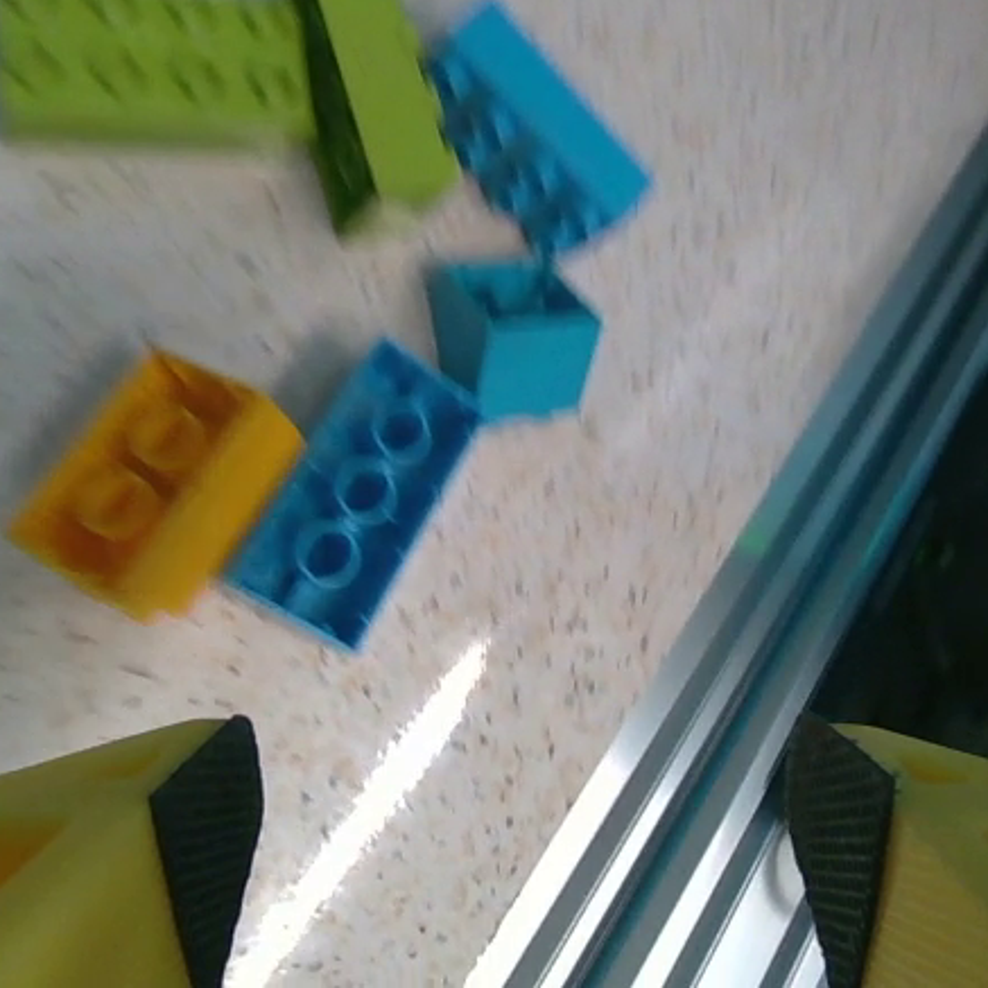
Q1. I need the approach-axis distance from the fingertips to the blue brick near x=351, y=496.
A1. 99 millimeters

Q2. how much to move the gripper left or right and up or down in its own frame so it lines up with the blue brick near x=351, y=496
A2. Left: 38 millimeters, down: 25 millimeters

